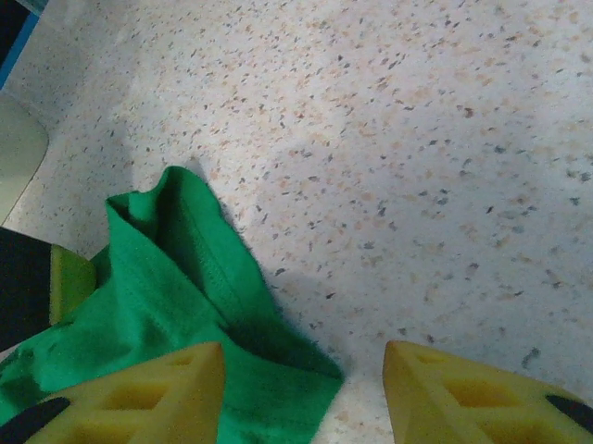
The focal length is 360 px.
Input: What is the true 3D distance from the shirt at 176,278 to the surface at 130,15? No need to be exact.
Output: 24 cm
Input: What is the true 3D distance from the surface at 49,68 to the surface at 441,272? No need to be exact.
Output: 37 cm
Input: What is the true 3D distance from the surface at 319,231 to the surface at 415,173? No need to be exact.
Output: 4 cm
